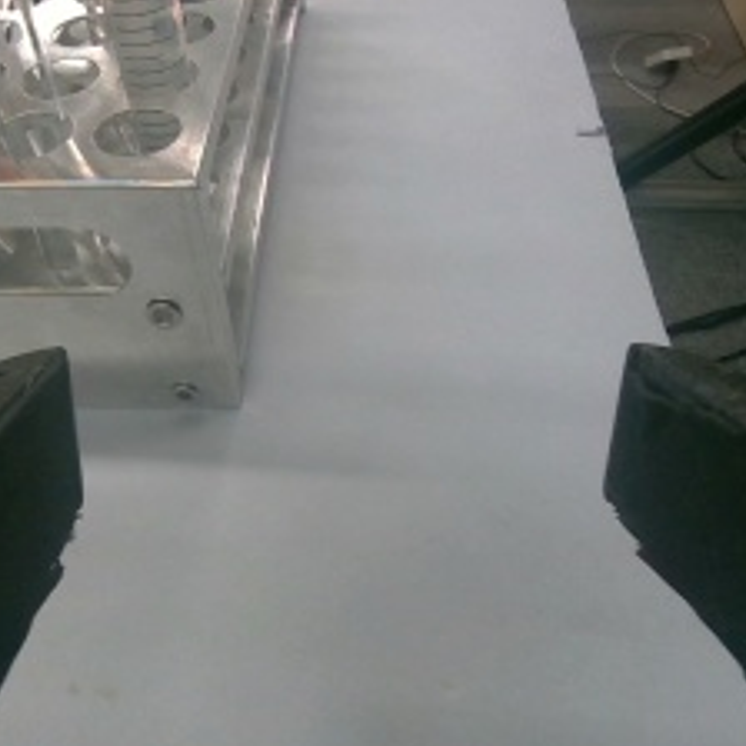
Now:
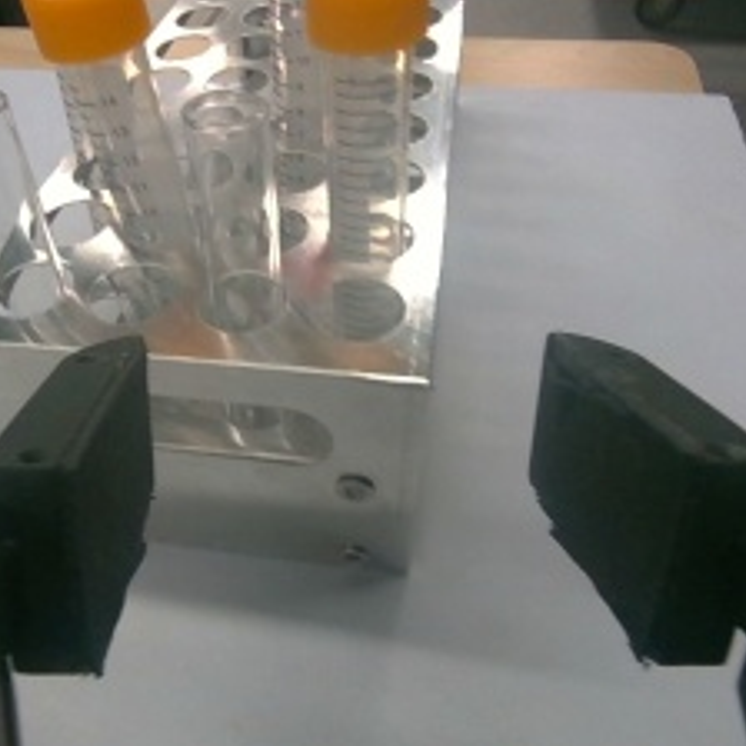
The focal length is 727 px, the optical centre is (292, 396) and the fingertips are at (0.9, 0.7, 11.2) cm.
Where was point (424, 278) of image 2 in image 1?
[204, 105]
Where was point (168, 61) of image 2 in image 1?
out of view
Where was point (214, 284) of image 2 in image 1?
[7, 125]
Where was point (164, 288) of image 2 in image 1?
out of view
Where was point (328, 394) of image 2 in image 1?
[110, 207]
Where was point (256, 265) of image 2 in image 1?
[47, 107]
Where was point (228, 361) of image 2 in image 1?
[15, 183]
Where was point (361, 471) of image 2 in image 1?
[164, 293]
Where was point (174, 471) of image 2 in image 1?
out of view
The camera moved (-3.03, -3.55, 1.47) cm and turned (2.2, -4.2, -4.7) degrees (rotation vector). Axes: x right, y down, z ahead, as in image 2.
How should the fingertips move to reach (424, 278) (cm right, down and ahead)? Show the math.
Match in image 1: (204, 105)
Lens distortion: small
Corrected for the turn = (204, 105) rotated by (-2.2, 4.2, 4.7) degrees = (281, 134)
Shift in y = 134 - 278 = -144 px
Pixels from centre = 134 - 396 = -262 px
Depth = (focal length × move down - pixels from centre × move ahead) / shift = (727 × (-3.55) - (-262) × 1.47) / (-144) = (-2580.85 - (-385.14)) / (-144) = -2195.71 / (-144) = 15.2 cm
Right of the camera = (x - centre x) × depth / focal length = (424 - 292) × 15.2 / 727 = 2.8 cm
Down from the camera = (y - centre y) × depth / focal length = (278 - 396) × 15.2 / 727 = -2.5 cm
From the fingertips = (right, down, depth) - fingertips = (2.8, -2.5, 15.2) - (0.9, 0.7, 11.2) = (1.9, -3.2, 4.0) cm
Would the fingertips close on that exact spot? no
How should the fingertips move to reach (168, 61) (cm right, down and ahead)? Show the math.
Match in image 1: out of view, so can't triangulate
Estimated depth ≈ 22.6 cm
Right of the camera = (x - centre x) × depth / focal length = (168 - 292) × 22.6 / 727 = -3.9 cm
Down from the camera = (y - centre y) × depth / focal length = (61 - 396) × 22.6 / 727 = -10.4 cm
From the fingertips = (right, down, depth) - fingertips = (-3.9, -10.4, 22.6) - (0.9, 0.7, 11.2) = (-4.8, -11.1, 11.4) cm
Would the fingertips close on that exact spot? no
